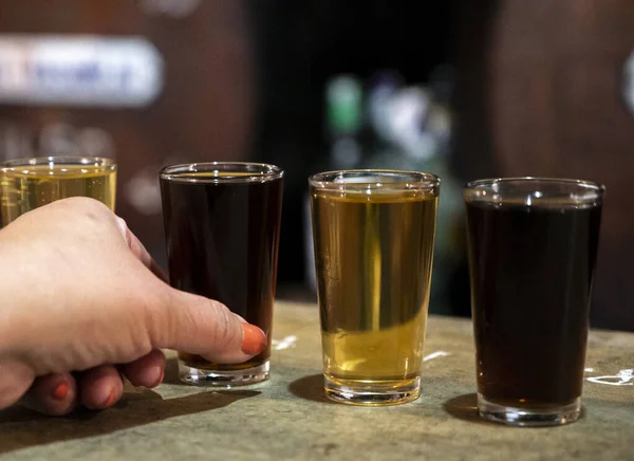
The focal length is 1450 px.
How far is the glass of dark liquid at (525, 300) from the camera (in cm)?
53.1
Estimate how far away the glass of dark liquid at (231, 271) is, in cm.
59.3
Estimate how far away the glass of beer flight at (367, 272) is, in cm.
56.1
